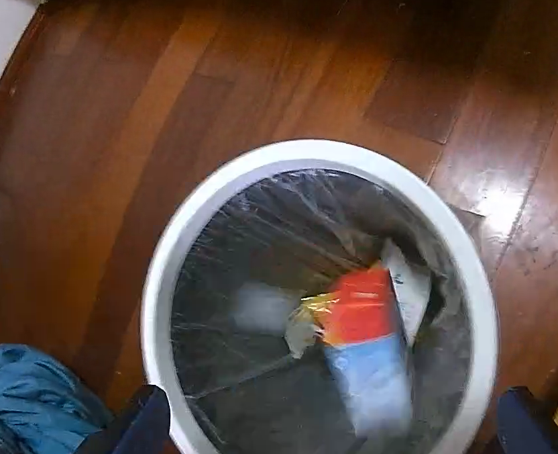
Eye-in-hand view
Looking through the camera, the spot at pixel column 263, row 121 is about 625 mm away.
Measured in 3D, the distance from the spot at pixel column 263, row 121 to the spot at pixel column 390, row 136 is 202 mm.
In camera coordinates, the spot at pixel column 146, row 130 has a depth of 760 mm.
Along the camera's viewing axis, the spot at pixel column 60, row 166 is 908 mm out.
